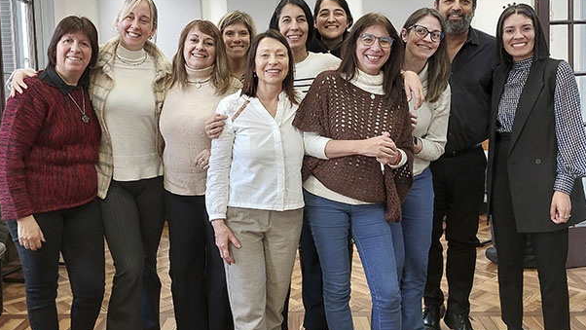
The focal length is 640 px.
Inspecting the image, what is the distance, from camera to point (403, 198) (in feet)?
8.30

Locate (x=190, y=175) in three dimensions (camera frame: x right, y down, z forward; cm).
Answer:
(-41, 4, 257)

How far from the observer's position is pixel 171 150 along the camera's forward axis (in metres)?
2.57

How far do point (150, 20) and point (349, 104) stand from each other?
0.89 m

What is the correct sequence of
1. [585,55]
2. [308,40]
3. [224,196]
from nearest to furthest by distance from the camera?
[224,196]
[308,40]
[585,55]

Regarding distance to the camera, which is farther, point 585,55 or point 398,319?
point 585,55

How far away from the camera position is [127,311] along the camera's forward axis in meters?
2.66

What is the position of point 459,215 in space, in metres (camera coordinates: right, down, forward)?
(0.80, 0.24, 3.09)

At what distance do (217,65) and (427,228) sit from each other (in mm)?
1107

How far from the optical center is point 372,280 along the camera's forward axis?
2457mm

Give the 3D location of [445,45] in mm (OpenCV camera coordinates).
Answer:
(636, -500, 2702)

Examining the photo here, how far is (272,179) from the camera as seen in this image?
2319 millimetres

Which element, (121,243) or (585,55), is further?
(585,55)

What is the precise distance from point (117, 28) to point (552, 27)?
3181mm

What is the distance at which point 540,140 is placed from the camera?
2620 mm

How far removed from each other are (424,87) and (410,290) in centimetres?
87

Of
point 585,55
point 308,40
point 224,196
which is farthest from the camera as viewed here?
point 585,55

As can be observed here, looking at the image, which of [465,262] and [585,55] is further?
[585,55]

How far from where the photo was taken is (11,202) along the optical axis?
2.33 meters

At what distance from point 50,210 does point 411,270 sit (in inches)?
59.0

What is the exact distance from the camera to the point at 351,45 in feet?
8.01

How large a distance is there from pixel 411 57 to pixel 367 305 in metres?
1.74

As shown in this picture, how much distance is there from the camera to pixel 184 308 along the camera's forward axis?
2756 millimetres
